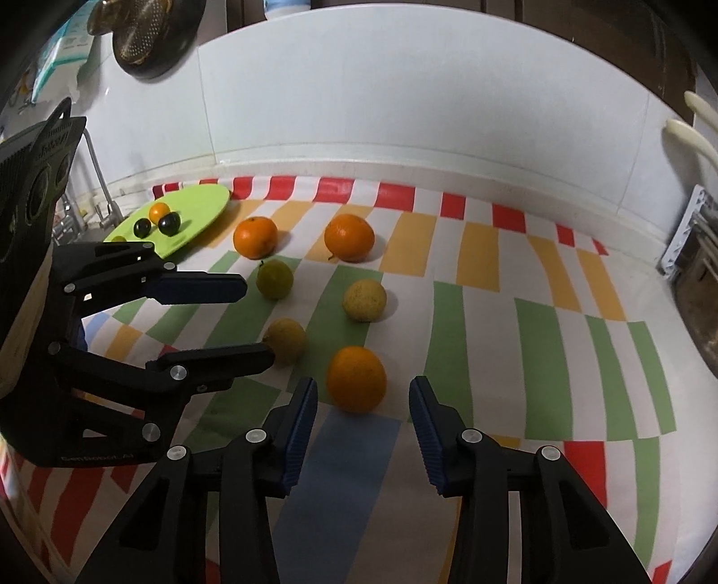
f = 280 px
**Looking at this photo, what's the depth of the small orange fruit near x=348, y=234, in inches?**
Estimated at 8.1 inches.

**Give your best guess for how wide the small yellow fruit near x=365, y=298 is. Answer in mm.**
roughly 28 millimetres

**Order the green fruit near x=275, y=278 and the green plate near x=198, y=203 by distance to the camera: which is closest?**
The green fruit is in front.

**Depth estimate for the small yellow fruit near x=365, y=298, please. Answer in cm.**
I'd say 17.0 centimetres.

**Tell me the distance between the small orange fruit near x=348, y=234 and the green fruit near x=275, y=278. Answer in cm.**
My estimate is 6.5 centimetres.

